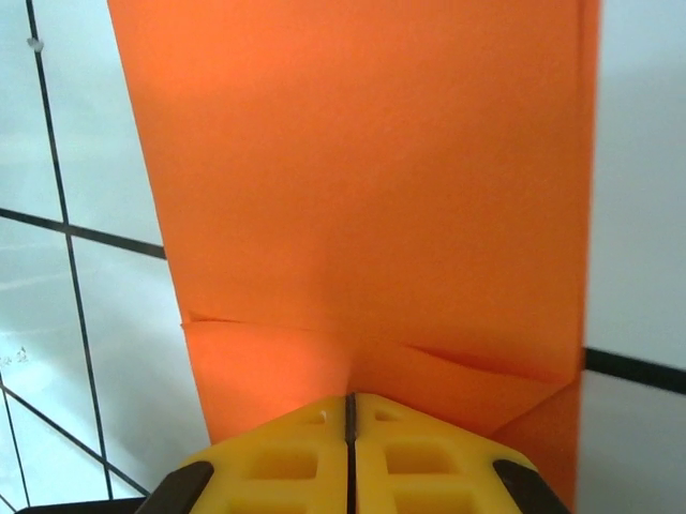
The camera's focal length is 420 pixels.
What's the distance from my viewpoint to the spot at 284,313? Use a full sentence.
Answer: Looking through the camera, the spot at 284,313 is about 3.8 inches away.
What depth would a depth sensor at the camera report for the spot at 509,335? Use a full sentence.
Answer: From where the picture was taken, the spot at 509,335 is about 2.8 inches away.
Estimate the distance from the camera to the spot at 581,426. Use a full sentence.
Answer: The distance from the camera to the spot at 581,426 is 2.7 inches.
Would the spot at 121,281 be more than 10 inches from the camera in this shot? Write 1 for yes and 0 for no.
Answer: 0
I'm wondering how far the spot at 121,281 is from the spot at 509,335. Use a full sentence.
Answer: The distance separating the spot at 509,335 and the spot at 121,281 is roughly 4.7 inches.
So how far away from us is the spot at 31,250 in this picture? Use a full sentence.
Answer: From the viewpoint of this photo, the spot at 31,250 is 6.6 inches away.
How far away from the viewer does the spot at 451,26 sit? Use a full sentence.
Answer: The spot at 451,26 has a depth from the camera of 2.6 inches.
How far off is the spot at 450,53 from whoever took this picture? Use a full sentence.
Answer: The distance from the camera to the spot at 450,53 is 2.6 inches.
